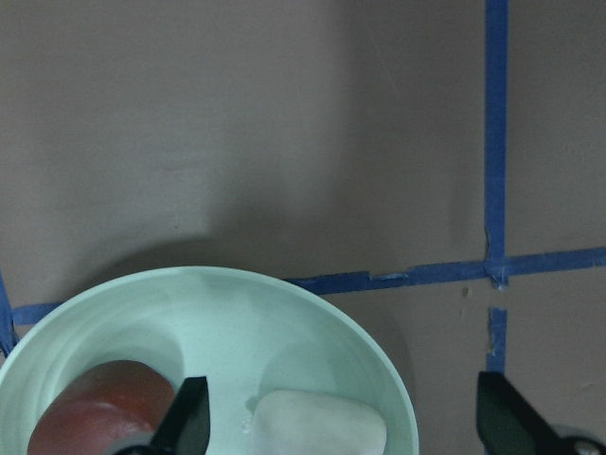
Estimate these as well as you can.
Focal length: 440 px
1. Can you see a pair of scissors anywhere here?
No, no scissors.
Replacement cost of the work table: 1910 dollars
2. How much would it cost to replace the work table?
Replacing the work table would cost 1910 dollars.
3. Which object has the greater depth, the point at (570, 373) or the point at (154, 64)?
The point at (570, 373) is more distant.
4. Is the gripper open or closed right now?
It's open.
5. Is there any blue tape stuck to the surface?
Yes, strips of blue tape run across the surface.
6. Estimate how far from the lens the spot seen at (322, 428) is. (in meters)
Close to 0.195 m.
